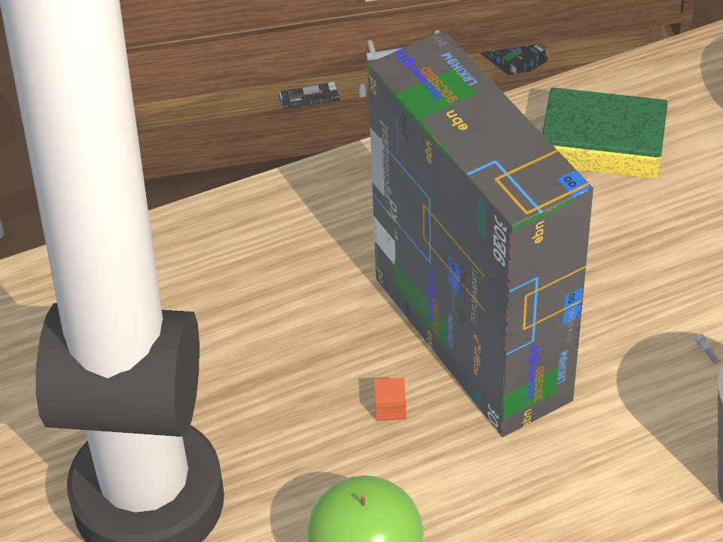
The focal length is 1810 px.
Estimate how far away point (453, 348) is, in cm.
127.1
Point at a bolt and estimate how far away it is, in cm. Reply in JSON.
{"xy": [706, 348], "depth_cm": 129.8}
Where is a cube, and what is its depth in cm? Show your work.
Position in the image: (390, 399)
Edges: (389, 379), (391, 419)
Apparent size = √((391 − 389)² + (419 − 379)²) = 40 px
Actual size ≈ 2.9 cm
Distance = focal length × actual size / apparent size = 1810 × 2.9 / 40 = 131.2 cm
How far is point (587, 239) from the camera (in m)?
1.147
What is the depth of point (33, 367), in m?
1.314
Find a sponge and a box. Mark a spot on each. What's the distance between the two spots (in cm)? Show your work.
Sponge: pixel (607, 131), depth ≈ 140.9 cm
Box: pixel (477, 230), depth ≈ 114.3 cm
Offset across the image ≈ 14.4 cm
Depth offset = 140.9 − 114.3 = 26.6 cm
Distance = √(offset across the image² + depth offset²) = √(14.4² + 26.6²) = 30.2 cm
